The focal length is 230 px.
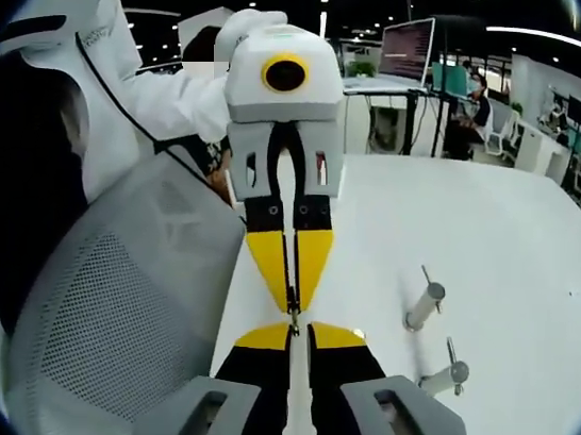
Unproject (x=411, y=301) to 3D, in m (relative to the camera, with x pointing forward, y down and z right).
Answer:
(0.221, 0.097, 0.141)

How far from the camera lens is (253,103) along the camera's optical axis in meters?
0.131

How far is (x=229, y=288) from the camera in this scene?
0.259 metres

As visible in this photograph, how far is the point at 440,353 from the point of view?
0.163 metres

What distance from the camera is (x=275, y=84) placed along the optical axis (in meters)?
0.115

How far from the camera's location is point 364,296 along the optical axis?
9.31 inches

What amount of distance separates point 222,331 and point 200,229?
13.7cm

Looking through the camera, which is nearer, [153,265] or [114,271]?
[114,271]

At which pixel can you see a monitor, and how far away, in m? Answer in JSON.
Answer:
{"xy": [408, 49], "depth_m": 0.492}

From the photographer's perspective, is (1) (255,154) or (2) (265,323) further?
(2) (265,323)

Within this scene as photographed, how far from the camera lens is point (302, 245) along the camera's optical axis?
12.6 centimetres

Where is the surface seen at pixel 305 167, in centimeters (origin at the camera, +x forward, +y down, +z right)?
(14.1, -3.2, 1.0)

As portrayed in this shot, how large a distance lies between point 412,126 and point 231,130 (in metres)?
0.842

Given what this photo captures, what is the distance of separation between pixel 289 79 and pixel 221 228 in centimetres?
24.5

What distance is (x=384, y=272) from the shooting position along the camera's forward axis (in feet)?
0.851

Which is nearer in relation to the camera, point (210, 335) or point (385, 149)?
point (210, 335)

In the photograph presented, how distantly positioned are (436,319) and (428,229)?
16.0cm

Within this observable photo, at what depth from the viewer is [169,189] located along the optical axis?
25.6cm
